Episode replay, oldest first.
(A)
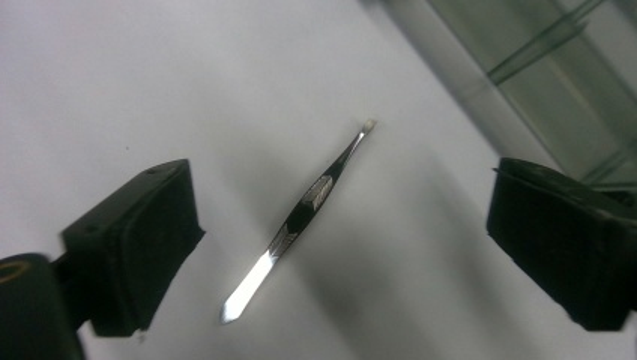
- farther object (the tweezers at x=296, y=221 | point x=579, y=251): tweezers at x=296, y=221
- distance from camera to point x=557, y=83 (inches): 4.5
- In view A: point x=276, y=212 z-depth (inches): 4.6
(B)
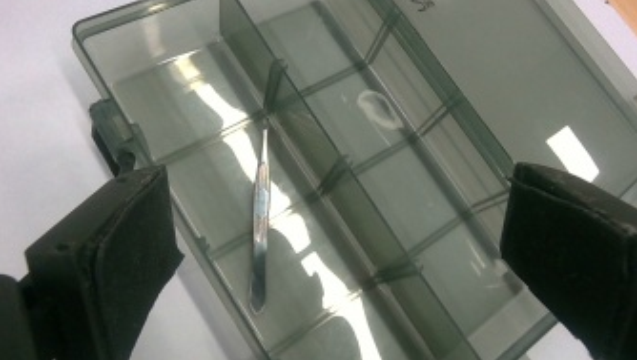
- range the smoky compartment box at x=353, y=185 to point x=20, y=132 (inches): 5.8
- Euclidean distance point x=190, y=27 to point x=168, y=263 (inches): 5.3
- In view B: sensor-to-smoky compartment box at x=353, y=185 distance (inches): 6.5
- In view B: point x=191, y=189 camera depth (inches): 7.3
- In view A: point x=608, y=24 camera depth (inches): 4.5
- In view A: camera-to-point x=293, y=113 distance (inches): 4.7
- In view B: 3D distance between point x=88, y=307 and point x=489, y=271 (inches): 7.4
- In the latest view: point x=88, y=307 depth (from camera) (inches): 2.5
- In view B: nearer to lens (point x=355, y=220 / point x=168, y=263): point x=168, y=263
